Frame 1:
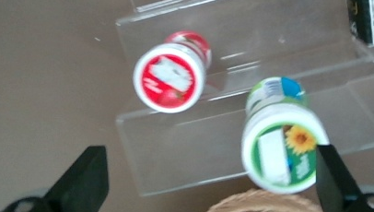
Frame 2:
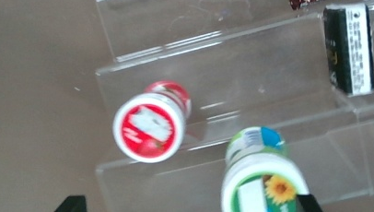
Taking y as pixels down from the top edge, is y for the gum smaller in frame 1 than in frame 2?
Yes.
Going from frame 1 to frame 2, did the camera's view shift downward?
No.
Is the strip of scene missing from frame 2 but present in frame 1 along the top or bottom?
Bottom.
